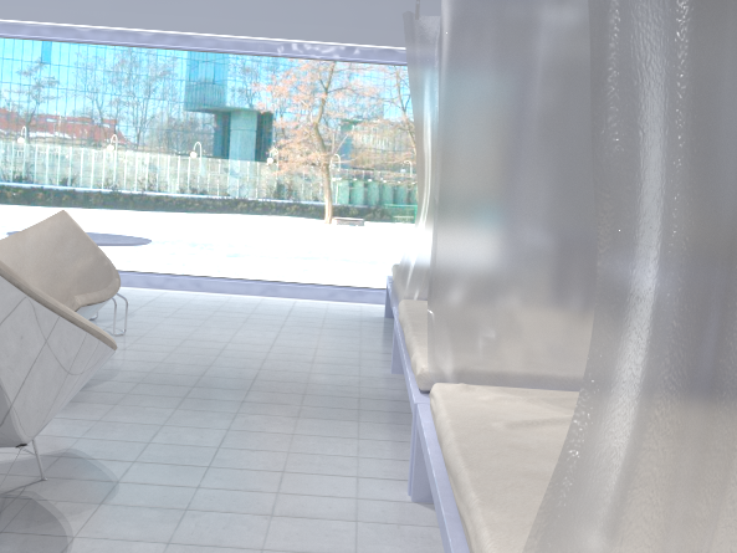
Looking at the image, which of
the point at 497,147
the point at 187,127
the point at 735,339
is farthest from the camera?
the point at 187,127

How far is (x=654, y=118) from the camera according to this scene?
4.16 ft

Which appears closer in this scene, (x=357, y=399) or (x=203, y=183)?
(x=357, y=399)

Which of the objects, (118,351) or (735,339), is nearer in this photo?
(735,339)

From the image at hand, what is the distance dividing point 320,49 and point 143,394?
4402mm

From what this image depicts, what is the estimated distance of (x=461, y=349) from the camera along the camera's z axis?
3.49 meters

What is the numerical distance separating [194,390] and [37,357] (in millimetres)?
2106

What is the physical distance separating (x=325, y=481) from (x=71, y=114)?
24.1 feet

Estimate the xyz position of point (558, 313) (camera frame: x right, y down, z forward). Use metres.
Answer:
(0.60, 0.12, 3.50)

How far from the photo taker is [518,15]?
3.43m

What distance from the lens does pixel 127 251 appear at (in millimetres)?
10293

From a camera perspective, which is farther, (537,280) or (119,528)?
(537,280)

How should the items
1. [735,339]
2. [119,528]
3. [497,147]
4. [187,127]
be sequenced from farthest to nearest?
1. [187,127]
2. [497,147]
3. [119,528]
4. [735,339]

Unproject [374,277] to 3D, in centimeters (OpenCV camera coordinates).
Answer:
(6, 1, 1033)

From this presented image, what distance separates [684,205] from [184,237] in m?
9.28

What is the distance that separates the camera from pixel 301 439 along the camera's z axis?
4206mm

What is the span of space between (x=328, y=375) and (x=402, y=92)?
5.16m

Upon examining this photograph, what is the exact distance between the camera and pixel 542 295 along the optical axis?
3490mm

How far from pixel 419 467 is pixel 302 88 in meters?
7.09

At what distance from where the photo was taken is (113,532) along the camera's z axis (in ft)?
9.95

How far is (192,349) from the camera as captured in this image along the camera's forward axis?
6.00 m

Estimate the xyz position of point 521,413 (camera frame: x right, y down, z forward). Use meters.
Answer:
(0.41, 0.37, 3.02)

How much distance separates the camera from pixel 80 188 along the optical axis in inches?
403
